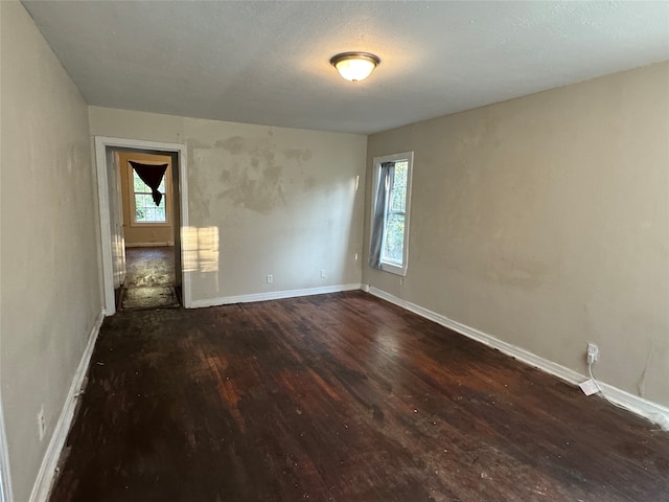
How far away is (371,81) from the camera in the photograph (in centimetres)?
297

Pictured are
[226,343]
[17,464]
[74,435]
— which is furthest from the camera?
[226,343]

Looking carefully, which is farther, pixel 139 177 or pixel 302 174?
pixel 139 177

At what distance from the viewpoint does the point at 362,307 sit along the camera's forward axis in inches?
196

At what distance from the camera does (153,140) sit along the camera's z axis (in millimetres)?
4371

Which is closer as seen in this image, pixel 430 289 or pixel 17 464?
pixel 17 464

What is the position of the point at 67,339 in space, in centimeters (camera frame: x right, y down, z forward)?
(-183, 60, 257)

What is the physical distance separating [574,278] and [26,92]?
150 inches

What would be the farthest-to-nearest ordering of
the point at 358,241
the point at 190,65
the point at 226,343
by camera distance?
1. the point at 358,241
2. the point at 226,343
3. the point at 190,65

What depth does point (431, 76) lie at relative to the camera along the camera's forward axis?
9.32 feet

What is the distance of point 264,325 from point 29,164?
278 cm

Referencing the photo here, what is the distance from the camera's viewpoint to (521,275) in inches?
136

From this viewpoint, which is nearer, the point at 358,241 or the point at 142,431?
the point at 142,431

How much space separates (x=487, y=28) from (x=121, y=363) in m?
3.61

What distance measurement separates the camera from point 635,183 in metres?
2.63

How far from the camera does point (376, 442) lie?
88.3 inches

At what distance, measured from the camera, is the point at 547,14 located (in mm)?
1872

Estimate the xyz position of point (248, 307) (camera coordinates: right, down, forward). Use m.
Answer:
(-1.12, 0.74, 4.88)

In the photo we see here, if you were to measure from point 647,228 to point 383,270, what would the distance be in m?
3.21

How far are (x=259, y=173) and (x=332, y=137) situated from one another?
4.00ft

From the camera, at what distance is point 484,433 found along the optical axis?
2.36 m

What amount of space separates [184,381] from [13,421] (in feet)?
4.76

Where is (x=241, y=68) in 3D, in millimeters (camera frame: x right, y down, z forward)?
(-675, -1331, 2742)
